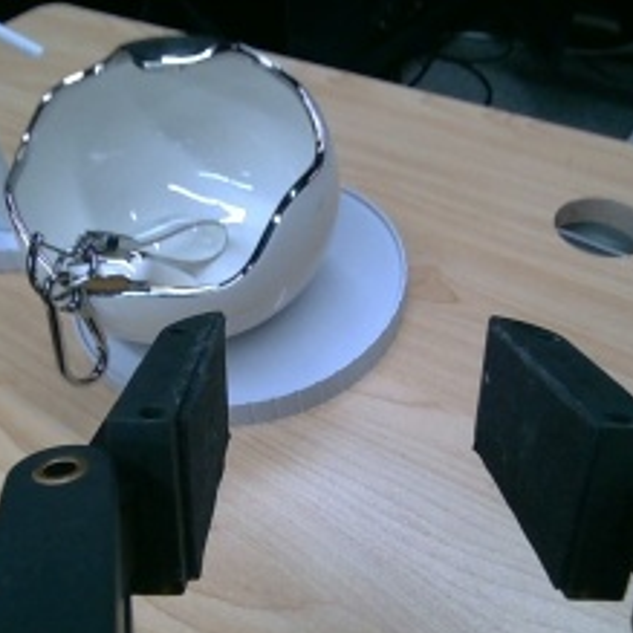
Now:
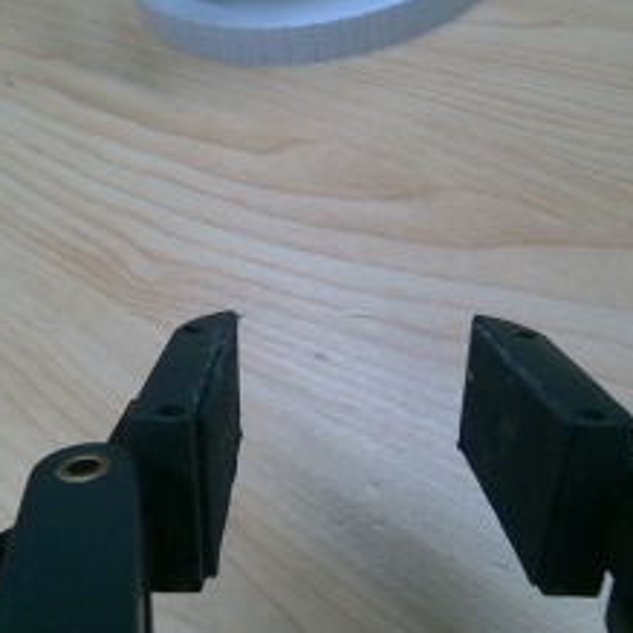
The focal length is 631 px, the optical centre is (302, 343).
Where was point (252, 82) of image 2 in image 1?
hidden
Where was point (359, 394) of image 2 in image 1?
out of view
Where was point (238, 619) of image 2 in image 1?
out of view
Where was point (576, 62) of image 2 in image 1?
[445, 455]
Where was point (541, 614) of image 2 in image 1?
out of view
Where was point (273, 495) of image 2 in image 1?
out of view
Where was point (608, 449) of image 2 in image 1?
on the gripper
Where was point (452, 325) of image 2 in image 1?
out of view
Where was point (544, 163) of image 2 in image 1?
[406, 578]
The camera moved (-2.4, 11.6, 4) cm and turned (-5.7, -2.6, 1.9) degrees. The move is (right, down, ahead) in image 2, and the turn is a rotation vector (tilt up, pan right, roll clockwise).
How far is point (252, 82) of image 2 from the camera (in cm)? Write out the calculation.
Match in image 1: hidden, so can't triangulate
Depth ≈ 23.6 cm
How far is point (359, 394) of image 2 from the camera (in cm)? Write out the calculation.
Match in image 1: out of view, so can't triangulate
Depth ≈ 15.6 cm
